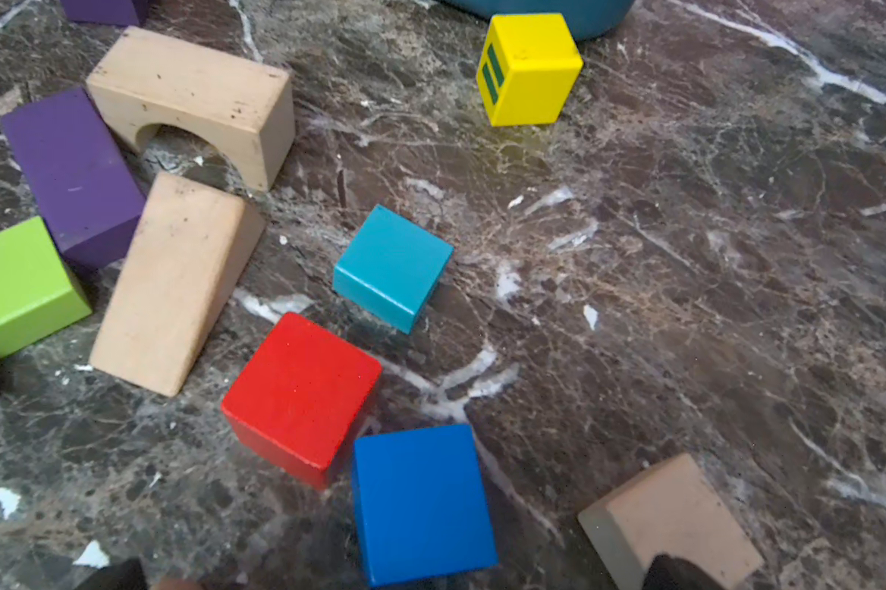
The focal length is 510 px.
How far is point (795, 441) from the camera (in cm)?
16.4
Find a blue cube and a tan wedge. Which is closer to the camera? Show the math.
Blue cube: at (421, 502), depth ≈ 11.7 cm
Tan wedge: at (178, 282), depth ≈ 15.3 cm
Compare the depths: 11.7 < 15.3
Closer to the camera: blue cube
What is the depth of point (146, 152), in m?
0.192
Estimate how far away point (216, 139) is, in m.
0.171
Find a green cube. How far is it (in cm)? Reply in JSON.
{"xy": [7, 286], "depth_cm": 14.7}
